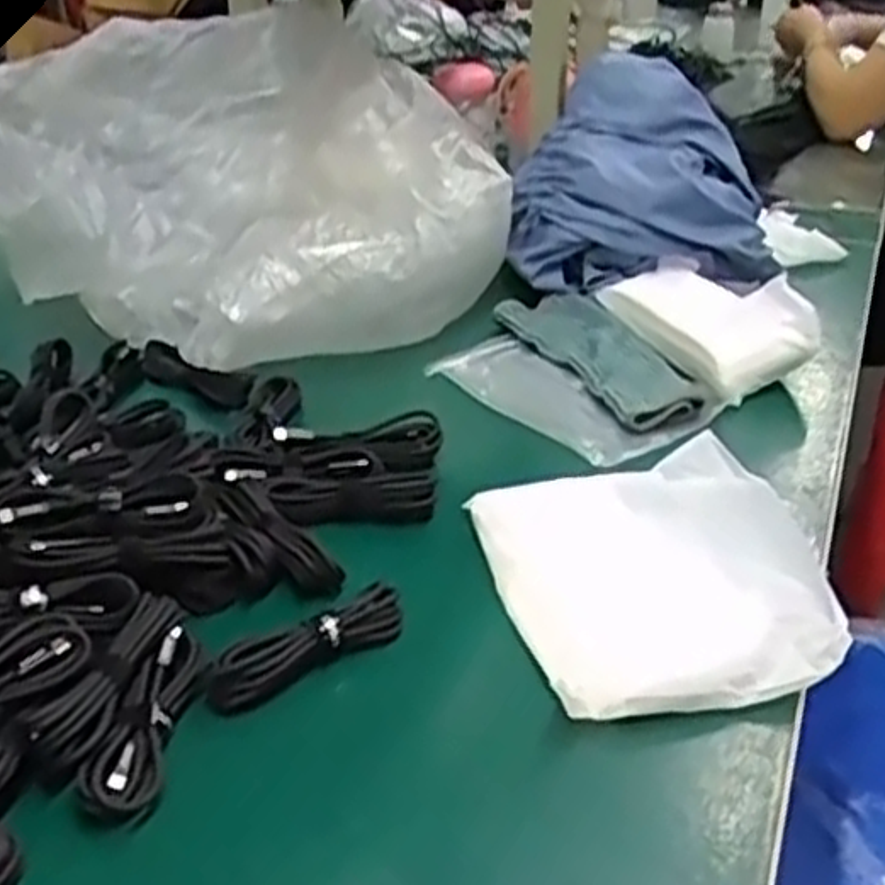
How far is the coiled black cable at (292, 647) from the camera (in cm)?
60.1
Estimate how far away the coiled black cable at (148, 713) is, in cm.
54.8
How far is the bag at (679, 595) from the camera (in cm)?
64.2
